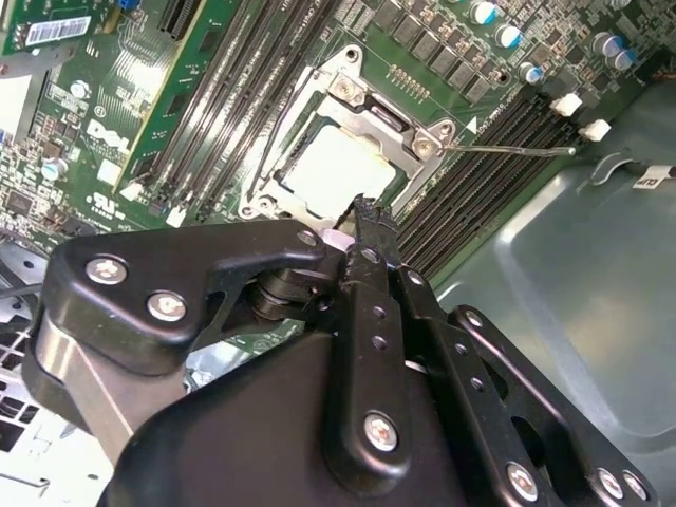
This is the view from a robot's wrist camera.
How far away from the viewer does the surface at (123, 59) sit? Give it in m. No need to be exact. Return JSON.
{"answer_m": 0.18}
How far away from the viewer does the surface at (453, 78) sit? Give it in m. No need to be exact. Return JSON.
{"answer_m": 0.18}
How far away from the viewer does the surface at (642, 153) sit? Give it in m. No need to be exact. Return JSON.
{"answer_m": 0.18}
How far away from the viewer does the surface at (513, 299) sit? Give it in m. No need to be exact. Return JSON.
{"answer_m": 0.20}
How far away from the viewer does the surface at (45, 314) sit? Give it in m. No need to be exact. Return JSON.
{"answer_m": 0.07}
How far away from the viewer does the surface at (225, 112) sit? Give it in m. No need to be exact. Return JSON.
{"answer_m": 0.19}
